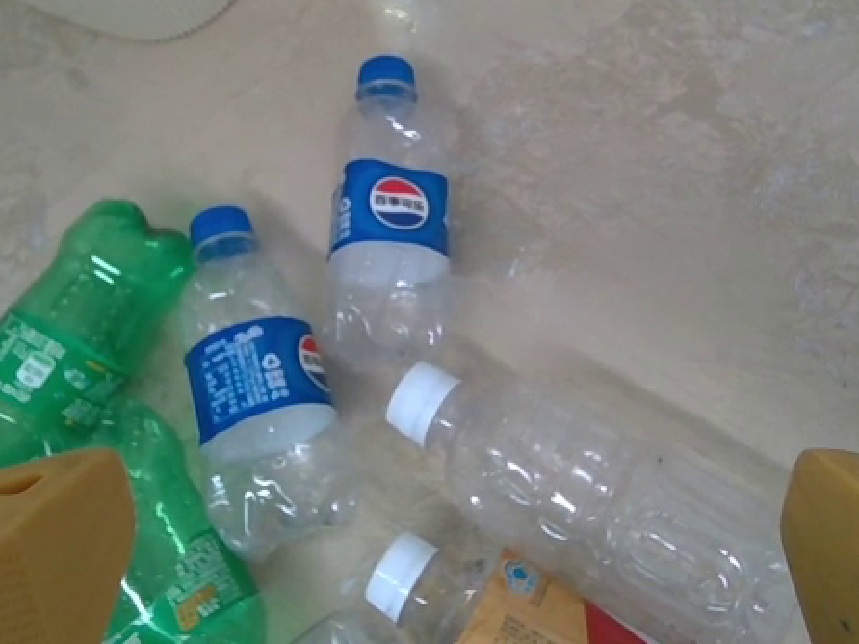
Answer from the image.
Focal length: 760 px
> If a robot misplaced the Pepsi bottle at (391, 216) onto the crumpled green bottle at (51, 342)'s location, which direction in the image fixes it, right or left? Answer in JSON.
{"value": "right"}
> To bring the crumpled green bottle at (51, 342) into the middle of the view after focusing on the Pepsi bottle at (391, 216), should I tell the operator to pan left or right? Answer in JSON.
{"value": "left"}
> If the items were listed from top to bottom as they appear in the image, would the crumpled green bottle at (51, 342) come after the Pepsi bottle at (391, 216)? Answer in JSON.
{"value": "yes"}
